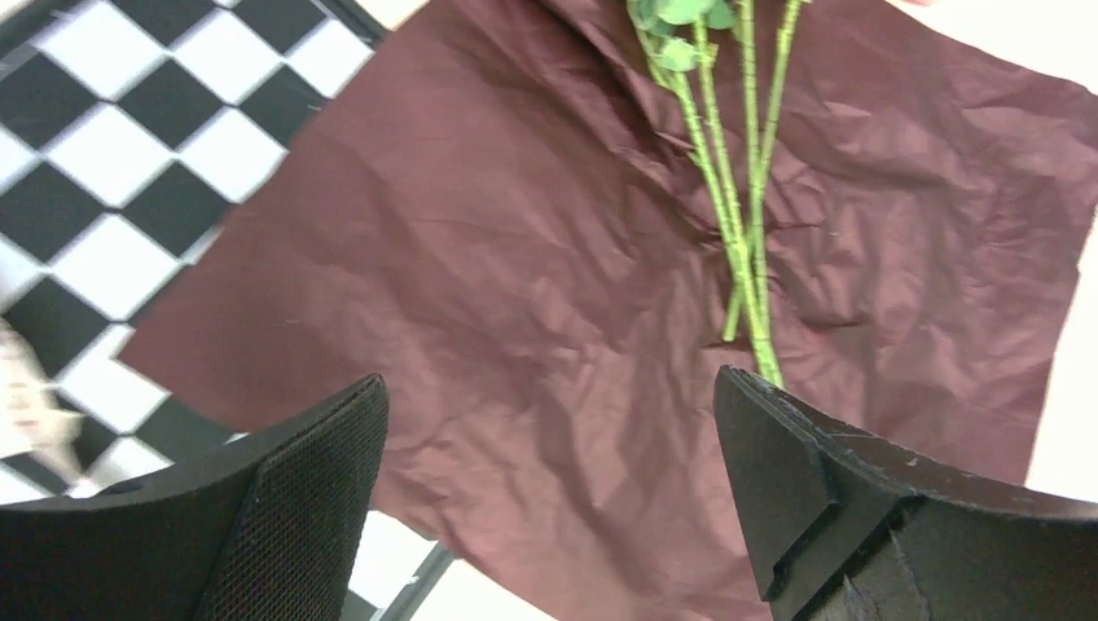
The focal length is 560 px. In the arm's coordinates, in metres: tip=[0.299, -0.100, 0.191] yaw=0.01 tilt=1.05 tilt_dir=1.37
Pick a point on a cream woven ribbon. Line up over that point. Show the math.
Cream woven ribbon: at (39, 427)
Going straight down, the gripper lands at: (461, 386)
Gap right in the picture ≈ -0.175 m
Gap up in the picture ≈ -0.017 m
Picture right, in the arm's axes = (cos(yaw), sin(yaw)) = (cos(0.01), sin(0.01)) = (1.000, 0.010)
Picture up, in the arm's axes = (-sin(yaw), cos(yaw)) = (-0.010, 1.000)
Move = gap right · picture right + gap up · picture up = -0.175 · (1.000, 0.010) + (-0.017) · (-0.010, 1.000) = (-0.175, -0.019) m
Goal = tip + move = (0.299, -0.100) + (-0.175, -0.019) = (0.124, -0.119) m
Distance to move = √((-0.175)² + (-0.019)²) = 0.176 m
Lined up before the move (within 0.02 m)? 0.176 ≥ 0.02, so no
